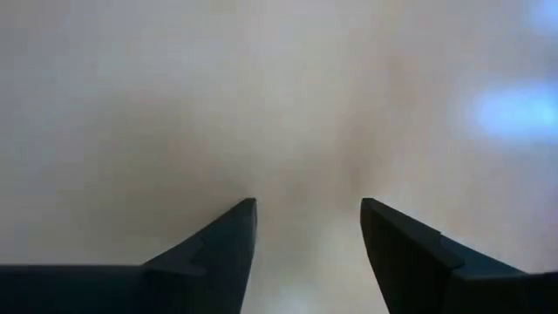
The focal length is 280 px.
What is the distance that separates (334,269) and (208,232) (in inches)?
3.06

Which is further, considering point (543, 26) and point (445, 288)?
point (543, 26)

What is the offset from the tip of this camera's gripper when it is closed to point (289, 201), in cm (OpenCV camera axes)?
(-0.7, -0.2, 0.6)

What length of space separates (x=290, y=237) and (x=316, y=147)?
0.039 meters

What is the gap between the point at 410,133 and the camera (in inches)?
5.55

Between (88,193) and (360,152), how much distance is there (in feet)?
0.344

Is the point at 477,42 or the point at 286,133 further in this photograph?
the point at 477,42

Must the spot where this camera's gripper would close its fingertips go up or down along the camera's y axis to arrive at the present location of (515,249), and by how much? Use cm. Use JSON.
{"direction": "down", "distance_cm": 4.6}

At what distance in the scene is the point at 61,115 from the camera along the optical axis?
8.0cm

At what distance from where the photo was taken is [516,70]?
17.5 centimetres

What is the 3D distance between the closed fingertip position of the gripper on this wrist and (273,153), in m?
0.025

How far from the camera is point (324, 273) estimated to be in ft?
0.418

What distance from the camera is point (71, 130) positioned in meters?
0.081

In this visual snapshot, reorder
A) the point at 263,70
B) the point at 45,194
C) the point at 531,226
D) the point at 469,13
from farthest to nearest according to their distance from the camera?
the point at 531,226 → the point at 469,13 → the point at 263,70 → the point at 45,194

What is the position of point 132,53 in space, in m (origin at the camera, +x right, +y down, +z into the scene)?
(-0.046, -0.032, 0.086)

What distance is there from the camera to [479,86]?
6.35 inches

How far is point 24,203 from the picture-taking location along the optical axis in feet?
0.257

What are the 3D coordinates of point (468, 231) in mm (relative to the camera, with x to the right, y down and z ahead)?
(116, 44, 173)

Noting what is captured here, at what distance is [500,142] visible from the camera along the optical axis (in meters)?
0.177

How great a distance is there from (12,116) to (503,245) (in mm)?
264

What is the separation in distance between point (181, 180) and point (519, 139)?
21.3 cm

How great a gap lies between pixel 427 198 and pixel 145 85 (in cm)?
14.5

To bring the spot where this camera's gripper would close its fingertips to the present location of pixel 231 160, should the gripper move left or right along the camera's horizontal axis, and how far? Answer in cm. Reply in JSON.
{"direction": "left", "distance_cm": 2.8}

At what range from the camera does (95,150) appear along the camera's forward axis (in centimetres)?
8.4

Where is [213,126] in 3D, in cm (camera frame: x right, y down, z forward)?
(-2.4, -1.2, 9.9)

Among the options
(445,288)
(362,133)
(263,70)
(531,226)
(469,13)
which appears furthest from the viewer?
(531,226)

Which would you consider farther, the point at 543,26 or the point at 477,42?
the point at 543,26
